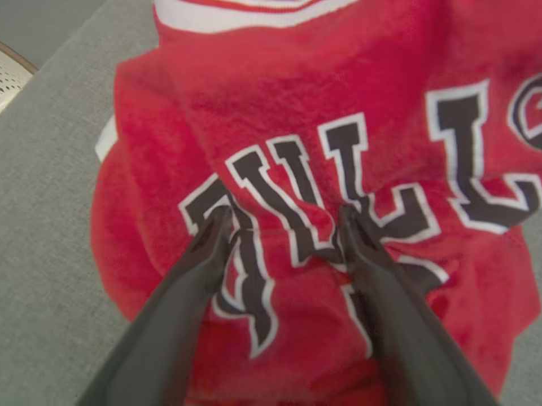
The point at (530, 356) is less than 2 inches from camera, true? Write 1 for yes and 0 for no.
0
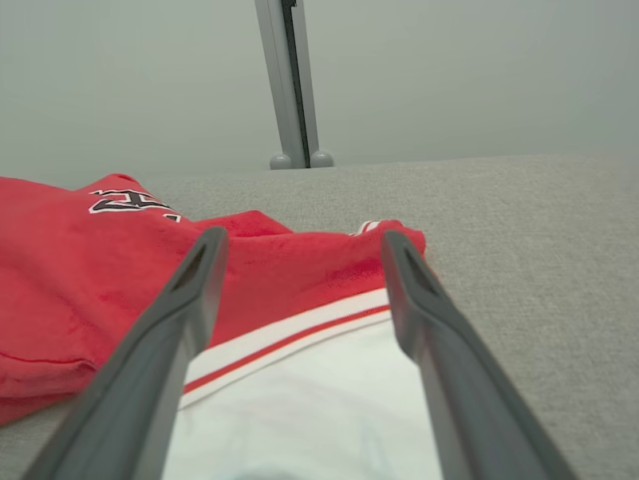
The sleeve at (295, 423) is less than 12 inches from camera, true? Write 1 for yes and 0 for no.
1
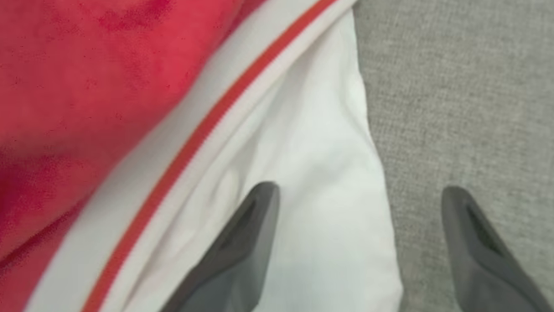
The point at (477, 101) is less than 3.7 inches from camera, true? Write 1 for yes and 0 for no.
0
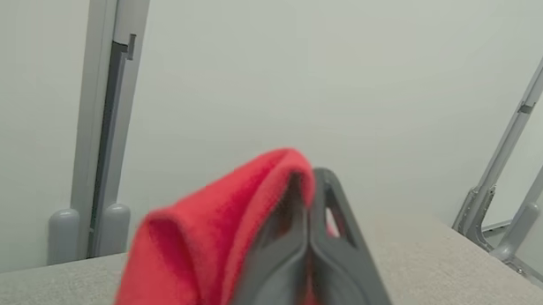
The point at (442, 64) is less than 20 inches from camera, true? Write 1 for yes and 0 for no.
0
